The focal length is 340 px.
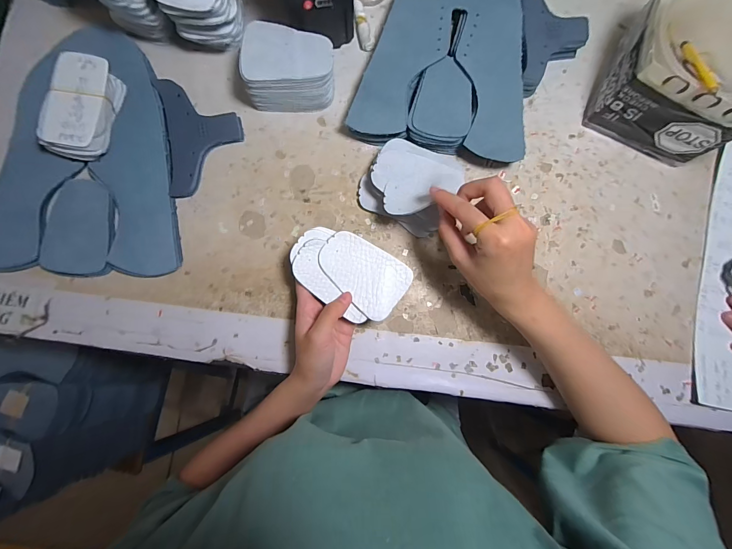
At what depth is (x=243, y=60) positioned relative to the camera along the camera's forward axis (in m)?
0.348

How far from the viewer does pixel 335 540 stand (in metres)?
0.209

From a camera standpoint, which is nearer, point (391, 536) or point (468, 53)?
point (391, 536)

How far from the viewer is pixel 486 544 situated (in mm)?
208

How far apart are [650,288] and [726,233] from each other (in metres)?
0.109

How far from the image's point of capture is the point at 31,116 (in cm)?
36.4

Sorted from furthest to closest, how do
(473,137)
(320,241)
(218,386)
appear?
(218,386), (473,137), (320,241)

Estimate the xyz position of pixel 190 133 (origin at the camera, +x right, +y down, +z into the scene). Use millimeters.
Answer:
(-206, -166, 395)

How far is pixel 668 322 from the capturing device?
0.384 meters

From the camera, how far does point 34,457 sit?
1.490 ft

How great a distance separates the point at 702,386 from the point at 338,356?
15.70 inches

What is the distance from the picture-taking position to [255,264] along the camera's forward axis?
388mm

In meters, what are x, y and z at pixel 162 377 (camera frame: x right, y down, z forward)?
(-0.430, 0.218, 0.713)

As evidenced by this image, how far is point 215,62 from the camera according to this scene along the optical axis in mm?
420

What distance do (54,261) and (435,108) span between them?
45.8cm

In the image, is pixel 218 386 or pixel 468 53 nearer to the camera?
pixel 468 53

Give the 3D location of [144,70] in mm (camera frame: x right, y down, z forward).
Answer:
(-262, -240, 397)

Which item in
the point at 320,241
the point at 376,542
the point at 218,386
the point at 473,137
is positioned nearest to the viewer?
the point at 376,542

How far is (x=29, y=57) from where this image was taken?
0.408 metres

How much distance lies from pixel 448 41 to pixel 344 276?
294mm

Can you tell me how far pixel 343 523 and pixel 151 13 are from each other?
19.78 inches

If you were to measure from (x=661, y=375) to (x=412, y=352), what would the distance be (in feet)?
0.921

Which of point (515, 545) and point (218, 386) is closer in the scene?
point (515, 545)
